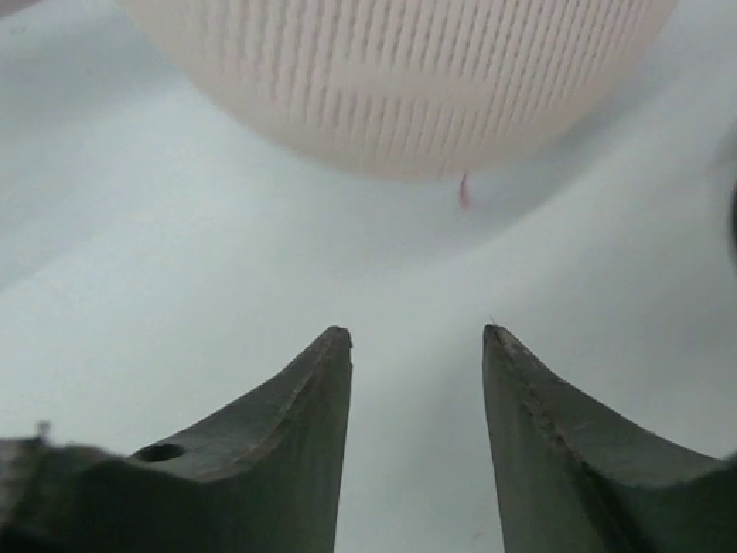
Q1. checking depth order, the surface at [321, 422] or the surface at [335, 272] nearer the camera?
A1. The surface at [321, 422].

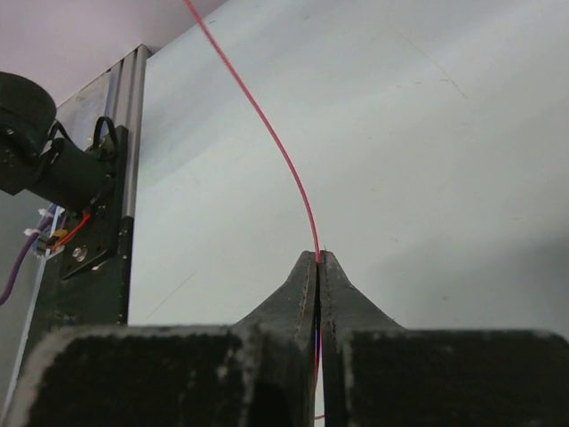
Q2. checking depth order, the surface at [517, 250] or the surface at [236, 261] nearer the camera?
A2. The surface at [517, 250].

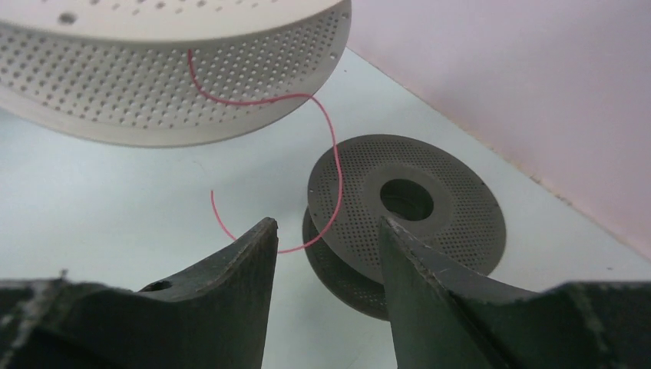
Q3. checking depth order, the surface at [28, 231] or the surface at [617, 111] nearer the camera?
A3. The surface at [28, 231].

